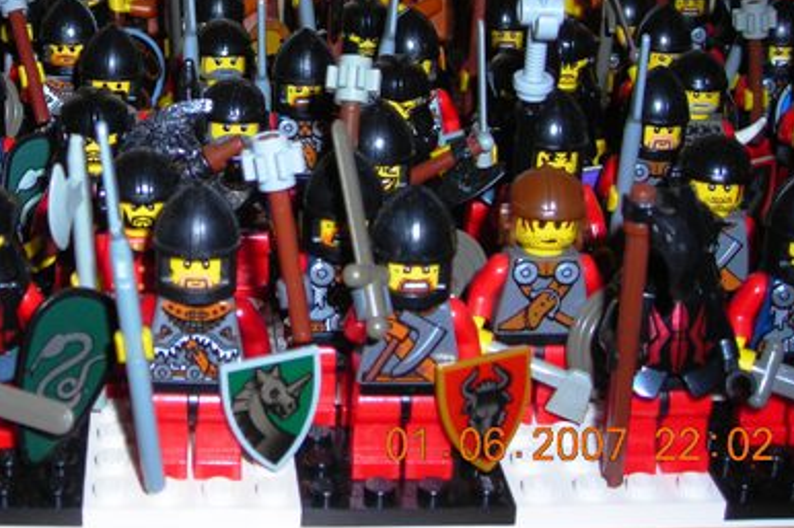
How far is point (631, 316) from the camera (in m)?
0.232
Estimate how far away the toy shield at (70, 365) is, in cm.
23.5
